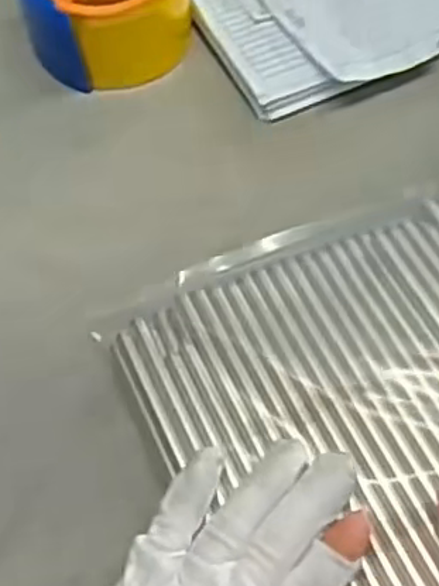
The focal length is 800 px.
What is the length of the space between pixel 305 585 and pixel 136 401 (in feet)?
0.39

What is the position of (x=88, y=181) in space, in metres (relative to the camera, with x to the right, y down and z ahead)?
(-0.072, -0.061, 0.446)

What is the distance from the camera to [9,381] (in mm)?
383

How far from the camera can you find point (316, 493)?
1.019 feet

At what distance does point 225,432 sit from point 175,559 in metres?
0.06

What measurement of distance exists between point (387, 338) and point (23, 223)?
203 mm

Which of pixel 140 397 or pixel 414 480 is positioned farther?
pixel 140 397

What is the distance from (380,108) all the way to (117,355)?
8.27 inches

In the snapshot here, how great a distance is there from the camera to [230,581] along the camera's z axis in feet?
0.94

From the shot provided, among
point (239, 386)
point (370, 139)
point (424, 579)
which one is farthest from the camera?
point (370, 139)

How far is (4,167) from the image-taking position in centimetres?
45.2

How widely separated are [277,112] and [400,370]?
18.2 centimetres

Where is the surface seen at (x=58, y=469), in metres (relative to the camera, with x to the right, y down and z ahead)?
(-0.072, 0.079, 0.354)

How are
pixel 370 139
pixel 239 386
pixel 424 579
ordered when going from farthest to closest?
pixel 370 139
pixel 239 386
pixel 424 579

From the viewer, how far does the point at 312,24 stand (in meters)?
0.48

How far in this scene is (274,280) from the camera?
387 mm

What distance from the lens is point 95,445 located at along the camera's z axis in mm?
357

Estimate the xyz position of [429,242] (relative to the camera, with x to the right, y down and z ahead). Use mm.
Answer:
(103, -24, 388)

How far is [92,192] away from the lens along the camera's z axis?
17.40 inches

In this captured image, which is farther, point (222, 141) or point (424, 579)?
point (222, 141)

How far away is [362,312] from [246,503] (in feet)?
0.37

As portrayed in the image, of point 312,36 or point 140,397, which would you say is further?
point 312,36

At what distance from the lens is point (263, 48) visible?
0.48 m
